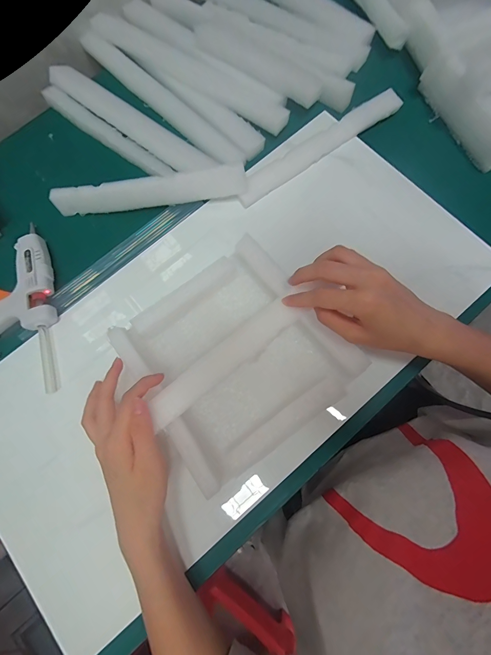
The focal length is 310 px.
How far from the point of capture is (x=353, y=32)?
0.43 m

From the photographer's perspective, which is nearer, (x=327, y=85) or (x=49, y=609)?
(x=49, y=609)

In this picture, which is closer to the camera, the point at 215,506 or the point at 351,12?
the point at 215,506

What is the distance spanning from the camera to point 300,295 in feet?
0.90

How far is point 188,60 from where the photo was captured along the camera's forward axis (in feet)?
1.39

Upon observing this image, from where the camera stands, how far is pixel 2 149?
0.44m

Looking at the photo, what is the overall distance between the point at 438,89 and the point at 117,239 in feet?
1.43

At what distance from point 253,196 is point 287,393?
0.777 ft

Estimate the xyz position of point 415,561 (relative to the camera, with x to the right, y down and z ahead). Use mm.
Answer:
(106, 146, 195)

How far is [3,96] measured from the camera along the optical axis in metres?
0.46

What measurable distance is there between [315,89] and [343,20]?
0.13m

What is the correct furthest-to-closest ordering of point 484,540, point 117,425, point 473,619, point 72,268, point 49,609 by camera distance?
point 72,268 → point 49,609 → point 117,425 → point 484,540 → point 473,619

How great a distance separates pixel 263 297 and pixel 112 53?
17.14 inches

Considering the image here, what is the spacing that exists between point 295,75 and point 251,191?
0.18 m

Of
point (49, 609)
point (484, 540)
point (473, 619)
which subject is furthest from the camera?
point (49, 609)

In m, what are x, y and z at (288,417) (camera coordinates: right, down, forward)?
(0.043, 0.090, 0.311)

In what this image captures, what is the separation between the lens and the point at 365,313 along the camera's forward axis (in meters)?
0.24

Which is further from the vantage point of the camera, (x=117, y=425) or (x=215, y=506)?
(x=215, y=506)

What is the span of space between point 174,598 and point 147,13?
707 mm

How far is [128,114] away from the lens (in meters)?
0.41

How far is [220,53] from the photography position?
16.52 inches

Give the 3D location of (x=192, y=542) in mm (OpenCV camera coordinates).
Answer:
(-51, 209, 305)

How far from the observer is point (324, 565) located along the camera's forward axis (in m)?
0.27
